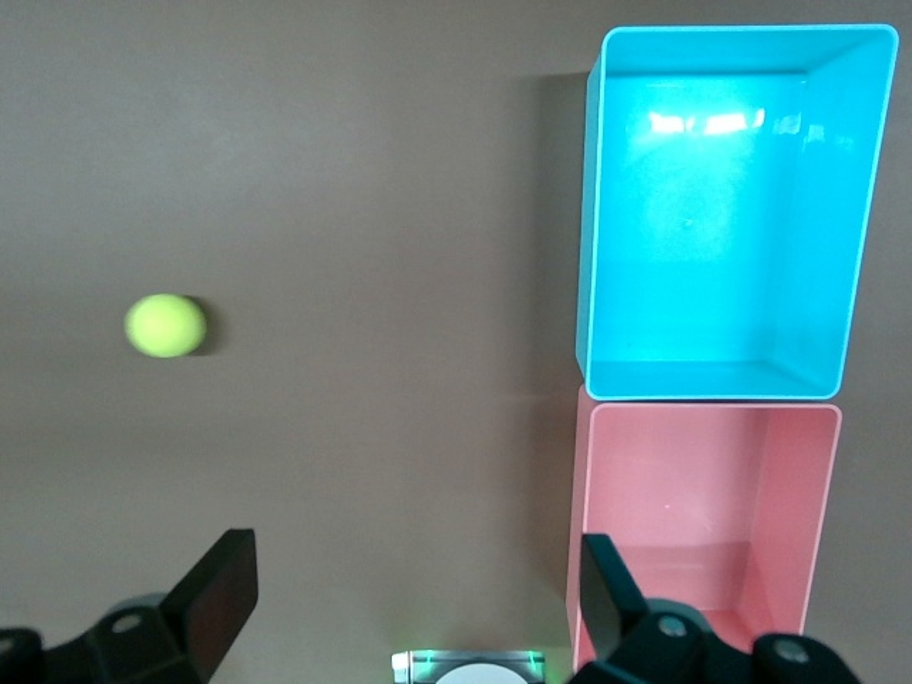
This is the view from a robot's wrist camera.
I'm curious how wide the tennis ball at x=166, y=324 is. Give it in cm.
I'd put it at 8 cm.
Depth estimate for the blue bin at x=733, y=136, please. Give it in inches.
Close to 22 in.
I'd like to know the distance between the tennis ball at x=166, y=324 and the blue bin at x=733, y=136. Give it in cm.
Looks like 61 cm.
